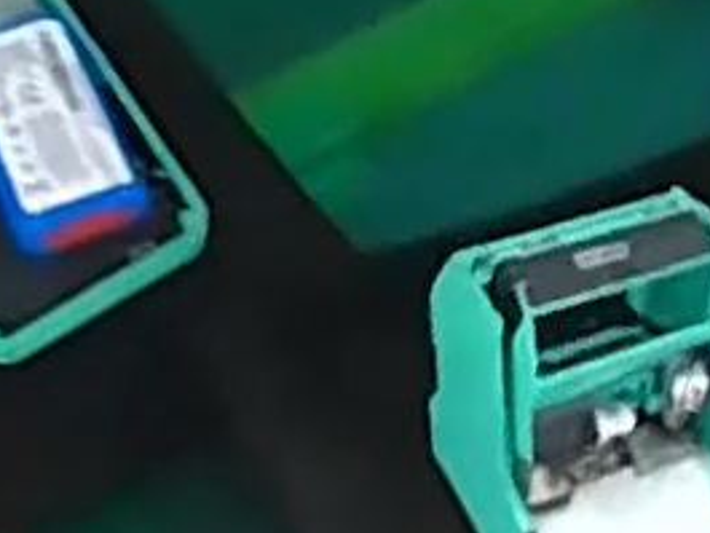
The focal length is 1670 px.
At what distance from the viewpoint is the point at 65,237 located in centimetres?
46.8

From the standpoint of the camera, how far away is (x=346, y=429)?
0.443m

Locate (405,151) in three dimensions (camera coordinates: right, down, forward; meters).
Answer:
(0.016, -0.036, 0.520)

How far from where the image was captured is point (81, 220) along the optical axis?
0.466 metres

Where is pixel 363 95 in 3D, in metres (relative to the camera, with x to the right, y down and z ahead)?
(0.003, -0.054, 0.530)

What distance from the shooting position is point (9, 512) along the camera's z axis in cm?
49.9

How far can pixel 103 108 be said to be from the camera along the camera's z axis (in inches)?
18.87

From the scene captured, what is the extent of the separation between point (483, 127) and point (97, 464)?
0.504 feet

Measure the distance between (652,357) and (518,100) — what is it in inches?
4.97

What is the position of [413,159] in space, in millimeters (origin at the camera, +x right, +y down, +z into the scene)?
(18, -33, 518)

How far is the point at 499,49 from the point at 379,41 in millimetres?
39

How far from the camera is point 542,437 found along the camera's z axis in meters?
0.410

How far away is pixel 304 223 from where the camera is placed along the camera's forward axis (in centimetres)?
48.6

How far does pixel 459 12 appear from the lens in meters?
0.539

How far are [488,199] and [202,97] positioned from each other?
91 mm

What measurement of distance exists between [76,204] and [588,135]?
6.20 inches

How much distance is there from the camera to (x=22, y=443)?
49.9cm
